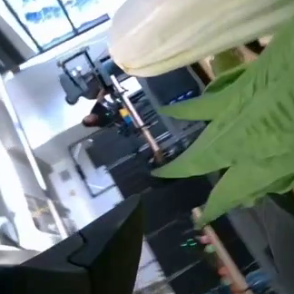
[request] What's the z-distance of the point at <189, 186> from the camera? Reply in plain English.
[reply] Roughly 4.47 m from the viewpoint.
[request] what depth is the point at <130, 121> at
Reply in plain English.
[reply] 4.35 m.
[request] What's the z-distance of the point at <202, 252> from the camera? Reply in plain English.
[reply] About 3.63 m from the camera.
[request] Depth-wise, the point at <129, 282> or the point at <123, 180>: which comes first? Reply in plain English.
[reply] Closer: the point at <129, 282>
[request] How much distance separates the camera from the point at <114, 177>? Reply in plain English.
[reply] It's about 4.49 m away.
